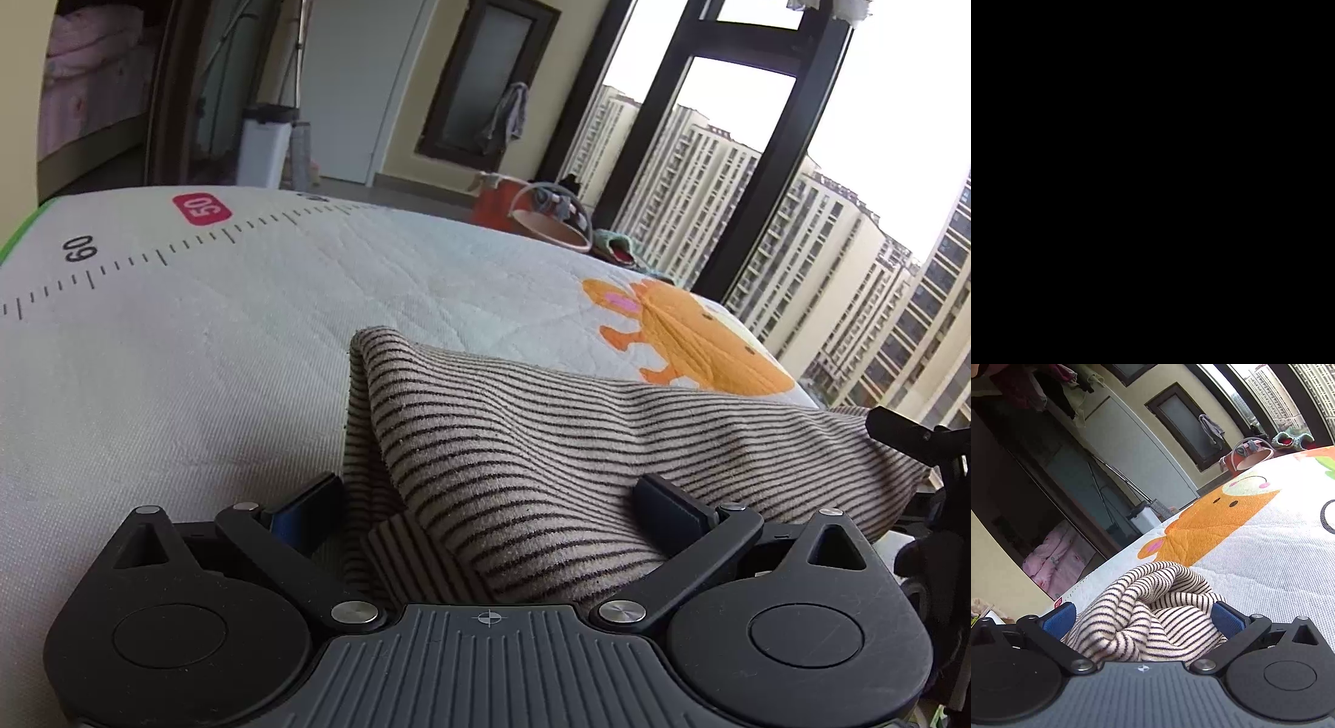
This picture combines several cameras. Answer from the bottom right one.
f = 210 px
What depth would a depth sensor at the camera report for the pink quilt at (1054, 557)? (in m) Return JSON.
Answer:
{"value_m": 1.77}
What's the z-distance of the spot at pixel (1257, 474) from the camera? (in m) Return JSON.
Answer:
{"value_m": 0.30}
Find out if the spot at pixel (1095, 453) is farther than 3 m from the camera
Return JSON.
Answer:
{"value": false}
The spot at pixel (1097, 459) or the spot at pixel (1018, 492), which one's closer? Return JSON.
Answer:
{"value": "spot at pixel (1018, 492)"}
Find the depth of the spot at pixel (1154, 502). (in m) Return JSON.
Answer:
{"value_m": 2.05}
